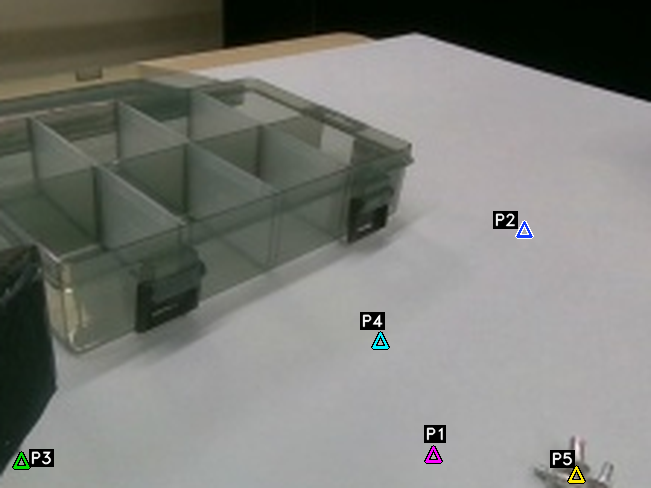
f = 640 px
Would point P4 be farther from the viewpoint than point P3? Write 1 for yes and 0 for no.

1

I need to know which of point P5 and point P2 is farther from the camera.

Point P2

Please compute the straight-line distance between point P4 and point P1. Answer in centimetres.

Around 5.7 centimeters

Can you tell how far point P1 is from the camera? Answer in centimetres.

Around 21.4 centimeters

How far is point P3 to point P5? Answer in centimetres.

Around 17.5 centimeters

